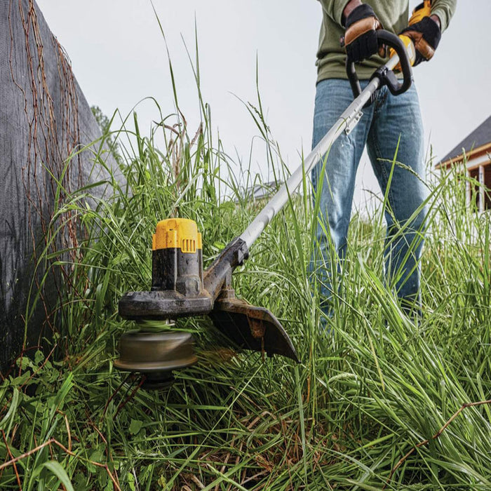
- farther from camera (the silver aluminum shaft vs the yellow and black work glove @ 361,34): the yellow and black work glove
- estimated depth of the blue jeans: 2.1 m
- the spot at pixel 157,257 depth: 1.2 m
- est. distance the silver aluminum shaft @ 313,160 to the blue jeans @ 395,177: 0.7 m
- lens-to-spot at pixel 454,195 distance: 1.8 m
